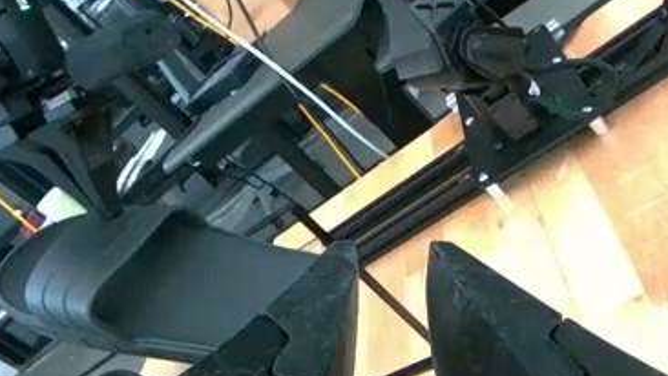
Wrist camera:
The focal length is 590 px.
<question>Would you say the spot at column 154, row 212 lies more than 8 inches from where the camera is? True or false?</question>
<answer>True</answer>
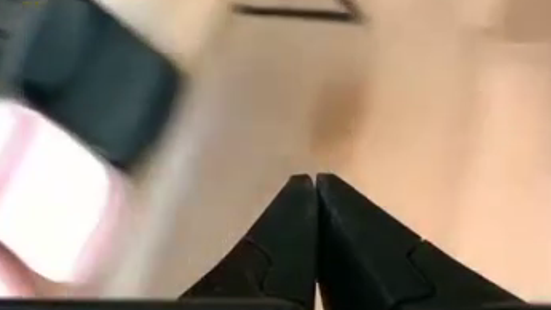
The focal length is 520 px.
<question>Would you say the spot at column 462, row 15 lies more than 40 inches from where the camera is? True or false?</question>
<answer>False</answer>
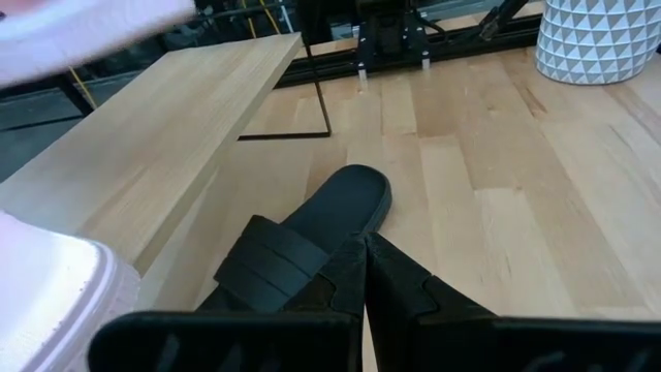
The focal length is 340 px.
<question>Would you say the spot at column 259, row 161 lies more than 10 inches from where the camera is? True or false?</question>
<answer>True</answer>
